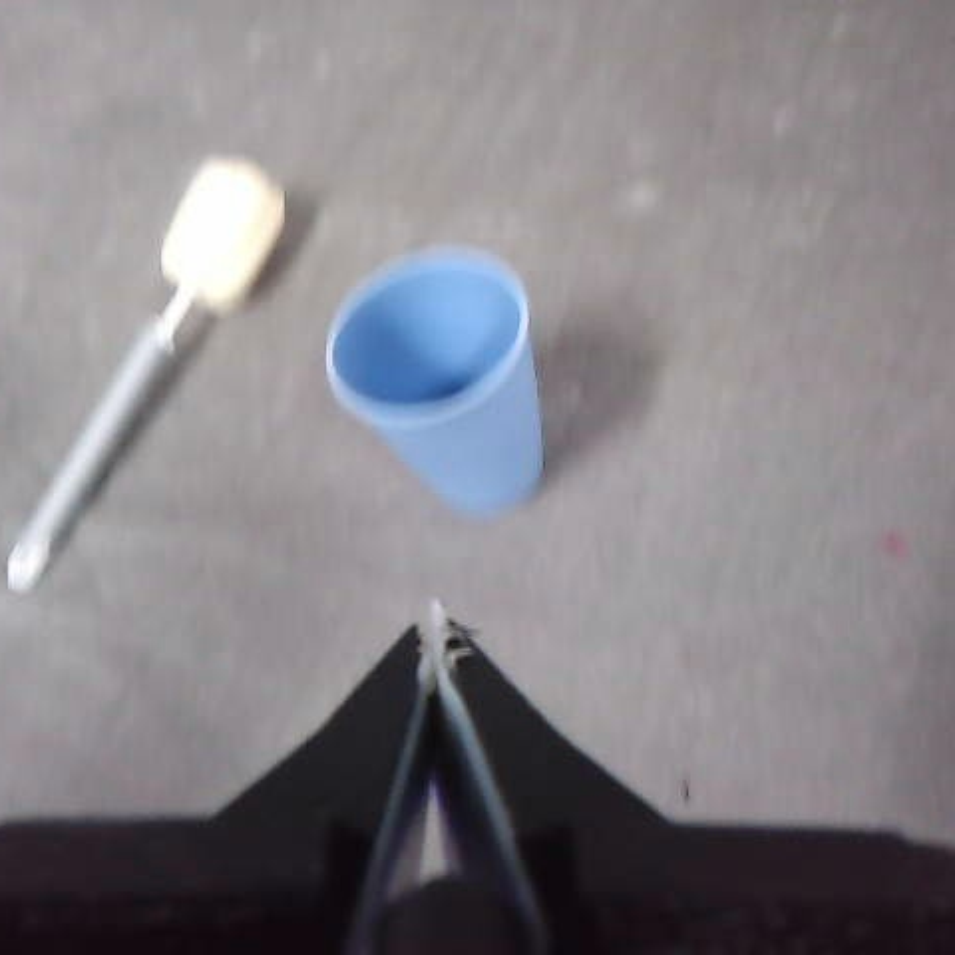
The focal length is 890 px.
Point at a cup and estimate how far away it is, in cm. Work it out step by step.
Pixel: (444, 371)
Edge pixels: (417, 254), (447, 503)
Span in pixels = sqrt((447 - 417)**2 + (503 - 254)**2) = 251 px
Real span ~ 11.0 cm
Distance = focal length * real span / span in pixels = 890 * 11.0 / 251 = 39.0 cm
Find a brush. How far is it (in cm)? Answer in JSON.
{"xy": [144, 379], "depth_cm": 52.1}
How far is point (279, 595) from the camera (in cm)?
43.2
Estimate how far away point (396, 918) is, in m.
0.072
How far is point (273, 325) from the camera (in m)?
0.523
